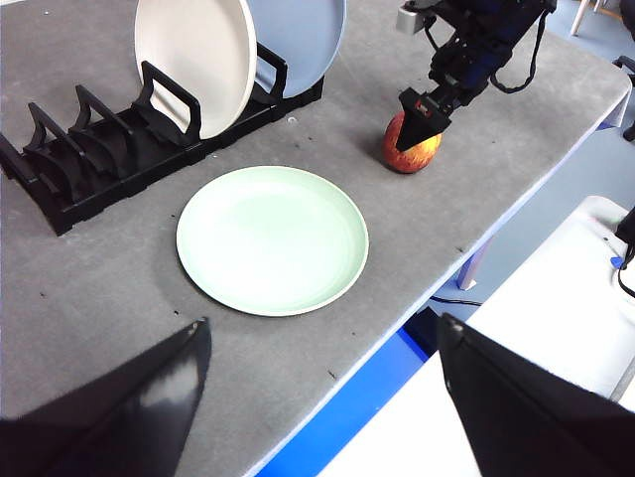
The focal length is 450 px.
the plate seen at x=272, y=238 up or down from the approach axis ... down
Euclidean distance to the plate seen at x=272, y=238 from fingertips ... 0.369m
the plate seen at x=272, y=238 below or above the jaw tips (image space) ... above
